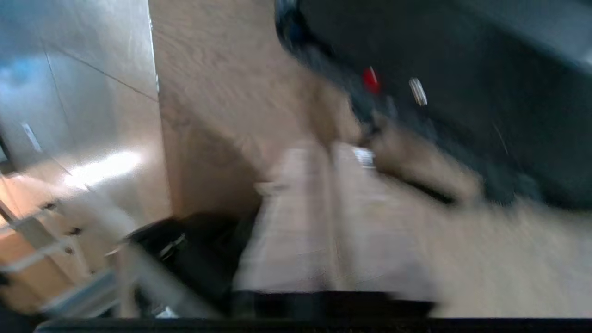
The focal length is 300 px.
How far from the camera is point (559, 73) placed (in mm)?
174

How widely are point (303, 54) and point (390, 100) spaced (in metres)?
0.08

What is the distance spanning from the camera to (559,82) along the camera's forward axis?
17.5 cm

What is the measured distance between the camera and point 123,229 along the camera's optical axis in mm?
1195

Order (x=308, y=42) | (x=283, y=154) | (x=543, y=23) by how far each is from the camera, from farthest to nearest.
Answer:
(x=283, y=154) → (x=308, y=42) → (x=543, y=23)

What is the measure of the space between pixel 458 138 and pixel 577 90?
6.8cm

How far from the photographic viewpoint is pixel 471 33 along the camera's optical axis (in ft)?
0.62

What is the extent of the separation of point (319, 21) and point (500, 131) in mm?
156

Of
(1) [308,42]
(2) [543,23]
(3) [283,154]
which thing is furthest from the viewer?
(3) [283,154]

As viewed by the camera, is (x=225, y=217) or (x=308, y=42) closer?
(x=308, y=42)

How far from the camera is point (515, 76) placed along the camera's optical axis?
186 millimetres

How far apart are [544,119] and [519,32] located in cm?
5.6

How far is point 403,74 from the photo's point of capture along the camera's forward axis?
0.733ft

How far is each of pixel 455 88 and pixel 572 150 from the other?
0.257ft

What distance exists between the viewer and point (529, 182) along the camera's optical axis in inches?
8.13

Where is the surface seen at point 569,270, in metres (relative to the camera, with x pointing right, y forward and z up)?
(0.304, 0.338, -0.114)

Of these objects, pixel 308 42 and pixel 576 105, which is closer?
pixel 576 105

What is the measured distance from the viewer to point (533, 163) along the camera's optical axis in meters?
0.20

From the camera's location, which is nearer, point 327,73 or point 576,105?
point 576,105

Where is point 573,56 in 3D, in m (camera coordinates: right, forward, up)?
(0.152, 0.167, 0.063)

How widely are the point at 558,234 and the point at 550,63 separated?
251 mm

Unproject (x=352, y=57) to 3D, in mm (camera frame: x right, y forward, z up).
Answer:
(42, 237, 88)

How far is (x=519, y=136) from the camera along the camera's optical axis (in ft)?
0.65
